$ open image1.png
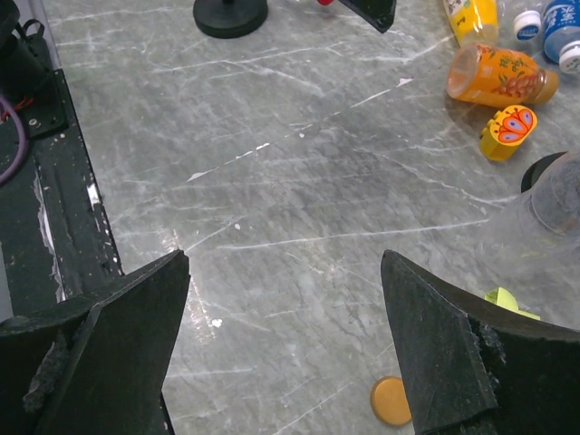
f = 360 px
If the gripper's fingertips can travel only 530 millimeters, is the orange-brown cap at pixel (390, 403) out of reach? No.
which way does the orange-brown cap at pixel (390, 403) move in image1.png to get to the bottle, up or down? Up.
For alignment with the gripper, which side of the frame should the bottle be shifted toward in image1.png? Left.
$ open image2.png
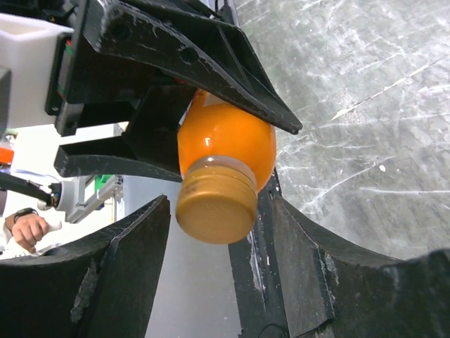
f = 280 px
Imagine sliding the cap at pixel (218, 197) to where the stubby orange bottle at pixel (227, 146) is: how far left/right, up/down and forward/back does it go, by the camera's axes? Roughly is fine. 4 millimeters to the right, then 25 millimeters up, then 21 millimeters forward.
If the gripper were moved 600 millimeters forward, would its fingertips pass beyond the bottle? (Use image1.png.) Yes.
